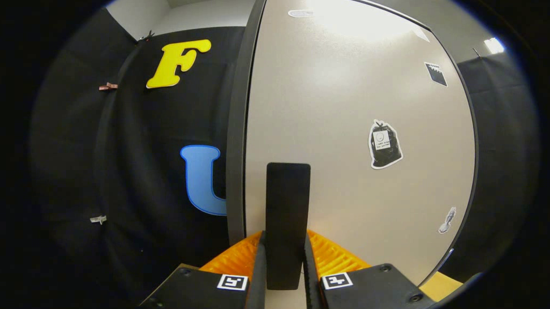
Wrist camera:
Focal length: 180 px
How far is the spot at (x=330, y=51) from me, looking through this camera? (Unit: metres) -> 0.149
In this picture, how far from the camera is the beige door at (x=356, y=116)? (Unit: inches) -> 5.8
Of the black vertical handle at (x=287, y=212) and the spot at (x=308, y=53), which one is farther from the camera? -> spot at (x=308, y=53)
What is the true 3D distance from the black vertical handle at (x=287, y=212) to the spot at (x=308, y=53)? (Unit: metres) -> 0.172
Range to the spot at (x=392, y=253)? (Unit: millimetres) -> 138
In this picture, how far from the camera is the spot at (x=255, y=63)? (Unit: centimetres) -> 15.6
